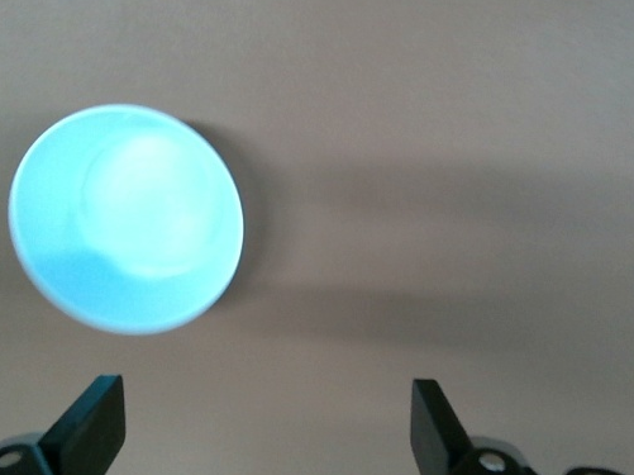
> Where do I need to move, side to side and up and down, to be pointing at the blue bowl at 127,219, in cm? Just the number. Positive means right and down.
(-9.4, -3.9)
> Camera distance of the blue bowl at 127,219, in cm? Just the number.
29.4
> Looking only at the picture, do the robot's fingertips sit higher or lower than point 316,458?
higher
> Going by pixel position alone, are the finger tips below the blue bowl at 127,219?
yes
